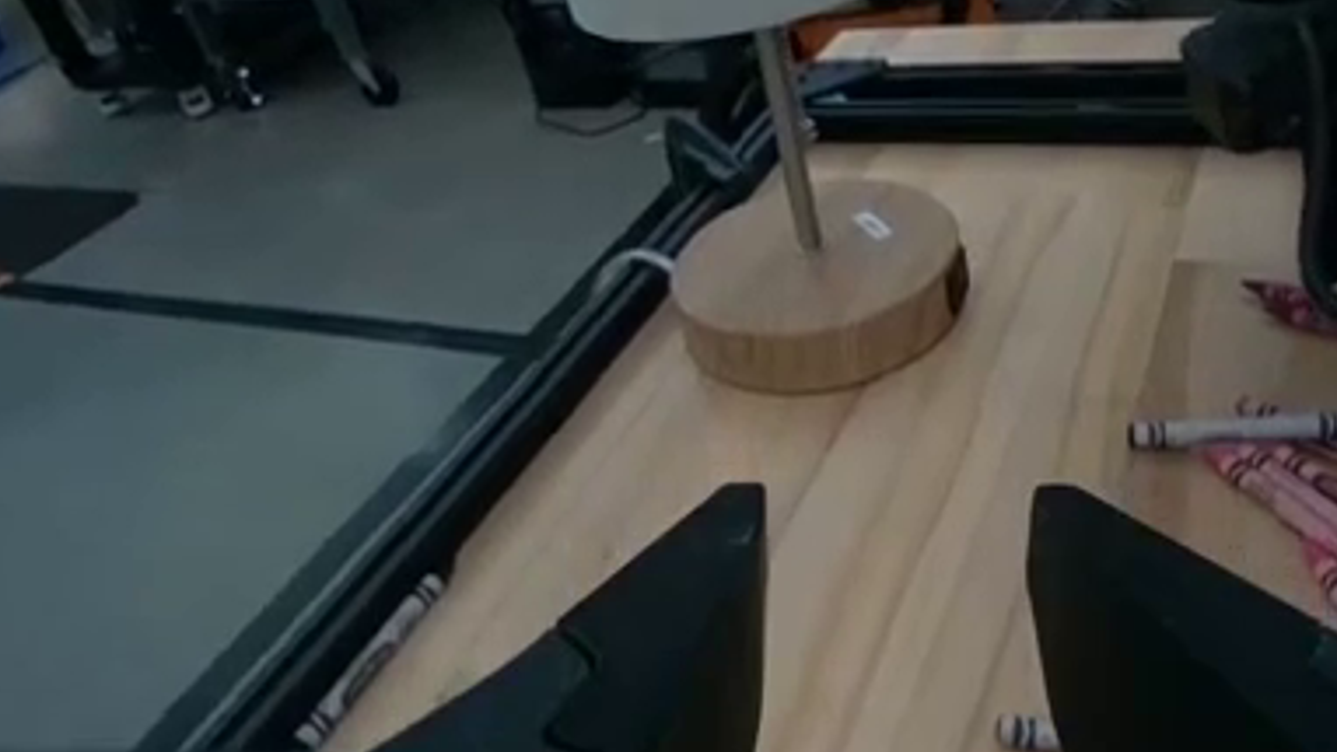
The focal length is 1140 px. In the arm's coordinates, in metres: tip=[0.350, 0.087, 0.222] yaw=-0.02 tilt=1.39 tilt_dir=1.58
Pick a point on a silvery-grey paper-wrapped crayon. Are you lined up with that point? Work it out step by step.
Silvery-grey paper-wrapped crayon: pixel (1160, 435)
Spot straight below the gripper: below the picture
Gap right in the picture ≈ 0.094 m
Gap up in the picture ≈ 0.273 m
Picture right, in the arm's axes = (cos(yaw), sin(yaw)) = (cos(-0.02), sin(-0.02)) = (1.000, -0.020)
Picture up, in the arm's axes = (-sin(yaw), cos(yaw)) = (0.020, 1.000)
Move = gap right × picture right + gap up × picture up = 0.094 × (1.000, -0.020) + 0.273 × (0.020, 1.000) = (0.099, 0.271) m
New position = tip + move = (0.350, 0.087) + (0.099, 0.271) = (0.449, 0.358) m
Distance to move = √(0.099² + 0.271²) = 0.289 m
Lined up (within 0.02 m)? 0.289 ≥ 0.02, so no
